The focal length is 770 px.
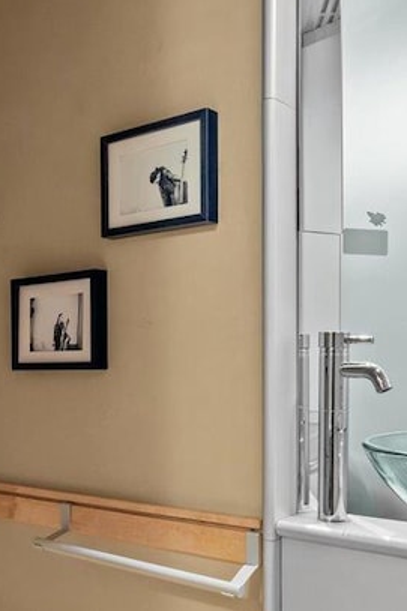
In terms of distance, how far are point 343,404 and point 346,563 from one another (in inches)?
11.2

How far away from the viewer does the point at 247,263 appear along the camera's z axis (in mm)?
1513

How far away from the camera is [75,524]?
1739 millimetres

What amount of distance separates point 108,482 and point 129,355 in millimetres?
294

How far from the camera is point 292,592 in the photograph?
138 cm

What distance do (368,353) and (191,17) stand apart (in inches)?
30.6

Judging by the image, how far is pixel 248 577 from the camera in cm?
142

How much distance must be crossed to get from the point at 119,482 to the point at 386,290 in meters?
0.71

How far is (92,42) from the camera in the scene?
181 centimetres

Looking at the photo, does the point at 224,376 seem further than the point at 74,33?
No

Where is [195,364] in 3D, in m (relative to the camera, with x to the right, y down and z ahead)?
(-0.02, 0.12, 1.58)

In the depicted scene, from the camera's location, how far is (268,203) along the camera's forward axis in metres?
1.47

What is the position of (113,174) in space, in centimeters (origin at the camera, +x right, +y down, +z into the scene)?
(-20, -28, 173)

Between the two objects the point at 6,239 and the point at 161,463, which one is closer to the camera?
the point at 161,463

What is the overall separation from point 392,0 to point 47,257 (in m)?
0.95

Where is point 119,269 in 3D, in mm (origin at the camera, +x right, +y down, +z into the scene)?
(-187, -76, 1723)

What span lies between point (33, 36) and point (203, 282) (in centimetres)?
82

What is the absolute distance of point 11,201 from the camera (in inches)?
77.1

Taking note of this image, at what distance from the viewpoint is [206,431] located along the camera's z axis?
1548 millimetres

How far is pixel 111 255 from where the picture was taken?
1743mm

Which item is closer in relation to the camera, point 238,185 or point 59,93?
point 238,185
